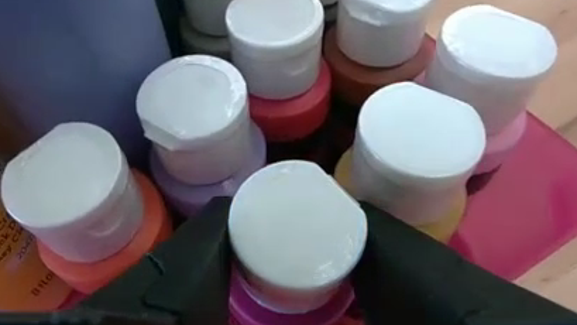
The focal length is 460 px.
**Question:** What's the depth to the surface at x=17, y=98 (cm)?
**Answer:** Depth: 10 cm.

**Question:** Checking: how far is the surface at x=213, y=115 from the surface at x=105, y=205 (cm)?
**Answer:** Roughly 3 cm in a straight line.

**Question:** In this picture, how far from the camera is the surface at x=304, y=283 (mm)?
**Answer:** Maybe 84 mm.

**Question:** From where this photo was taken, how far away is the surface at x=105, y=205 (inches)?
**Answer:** I'd say 4 in.

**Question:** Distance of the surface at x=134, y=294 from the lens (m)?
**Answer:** Roughly 0.06 m.

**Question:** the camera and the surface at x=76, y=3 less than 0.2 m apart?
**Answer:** Yep

